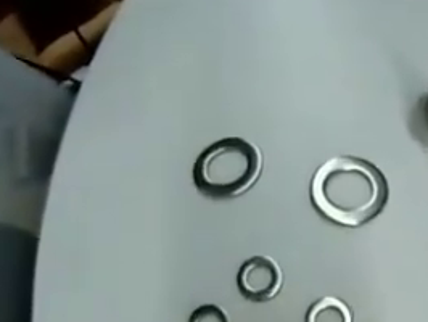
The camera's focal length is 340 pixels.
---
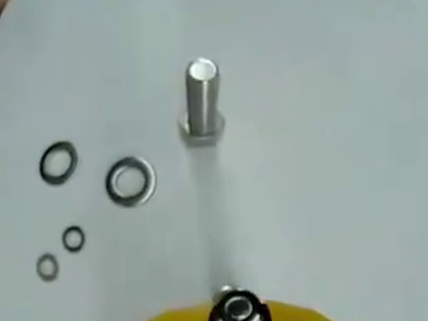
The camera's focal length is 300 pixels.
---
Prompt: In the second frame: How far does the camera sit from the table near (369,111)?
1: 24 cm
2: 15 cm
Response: 1

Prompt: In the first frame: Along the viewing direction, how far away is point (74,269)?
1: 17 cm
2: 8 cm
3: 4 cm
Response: 1

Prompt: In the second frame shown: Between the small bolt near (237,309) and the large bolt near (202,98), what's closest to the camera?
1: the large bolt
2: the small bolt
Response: 2

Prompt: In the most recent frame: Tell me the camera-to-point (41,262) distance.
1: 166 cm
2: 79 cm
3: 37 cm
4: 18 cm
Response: 4

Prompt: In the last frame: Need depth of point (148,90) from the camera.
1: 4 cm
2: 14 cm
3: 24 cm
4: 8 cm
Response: 3

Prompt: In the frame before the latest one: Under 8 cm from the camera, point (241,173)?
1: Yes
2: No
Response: 2

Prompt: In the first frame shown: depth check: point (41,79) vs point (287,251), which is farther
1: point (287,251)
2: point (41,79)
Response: 2

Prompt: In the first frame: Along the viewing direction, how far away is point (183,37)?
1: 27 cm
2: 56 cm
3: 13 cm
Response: 1

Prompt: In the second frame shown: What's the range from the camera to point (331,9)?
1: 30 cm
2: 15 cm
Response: 1

